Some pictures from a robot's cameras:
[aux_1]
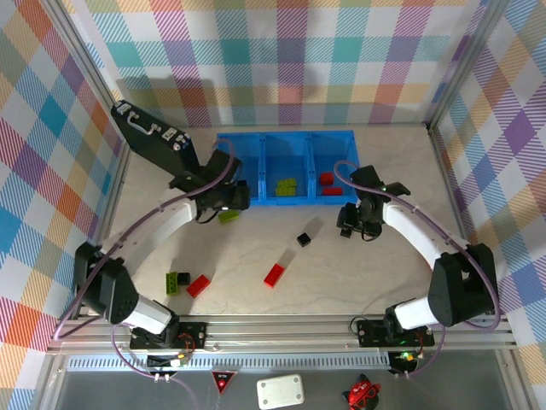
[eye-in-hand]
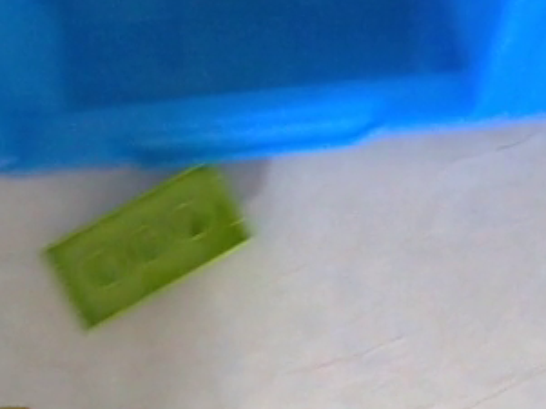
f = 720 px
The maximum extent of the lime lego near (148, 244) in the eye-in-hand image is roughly 0.064 m.
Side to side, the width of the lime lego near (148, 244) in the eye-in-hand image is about 0.031 m.
